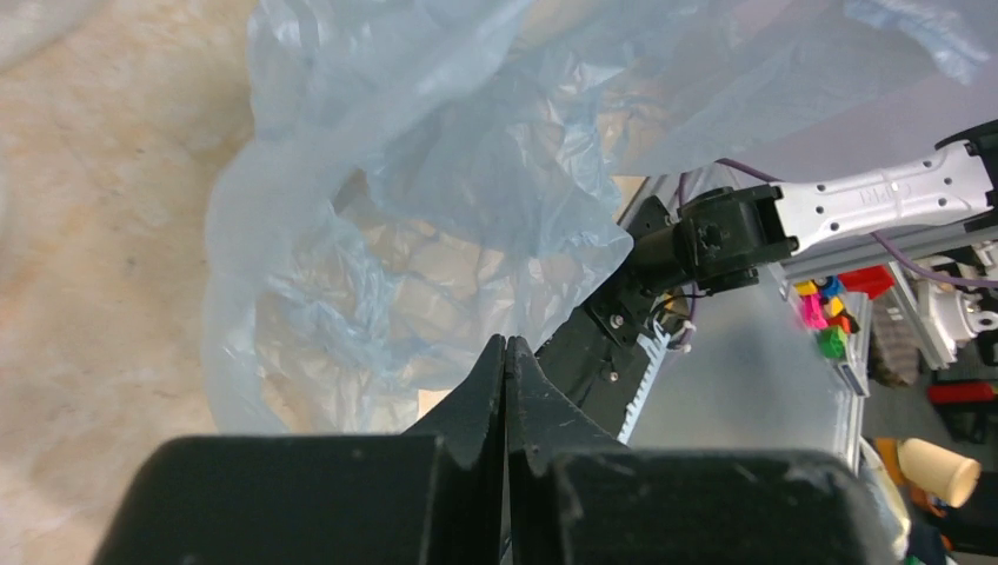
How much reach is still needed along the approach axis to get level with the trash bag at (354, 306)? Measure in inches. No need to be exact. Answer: 4 in
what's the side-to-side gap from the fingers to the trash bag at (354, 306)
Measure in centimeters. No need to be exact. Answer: left 9 cm
